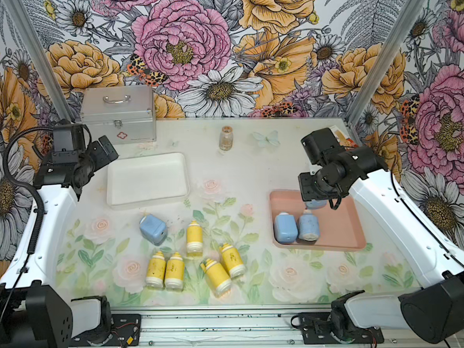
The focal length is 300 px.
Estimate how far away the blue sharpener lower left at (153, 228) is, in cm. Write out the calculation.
True size ≈ 9.7 cm
Edges: (140, 218), (166, 238)
Apparent size = √((166 - 140)² + (238 - 218)²) = 33 px
Depth = focal length · true size / apparent size = 300 · 9.7 / 33 = 88.2 cm
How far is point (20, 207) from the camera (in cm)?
94.2
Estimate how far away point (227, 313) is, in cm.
79.2
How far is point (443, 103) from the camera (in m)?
0.810
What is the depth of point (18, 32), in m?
0.932
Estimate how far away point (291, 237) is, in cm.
85.8
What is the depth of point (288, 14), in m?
0.943
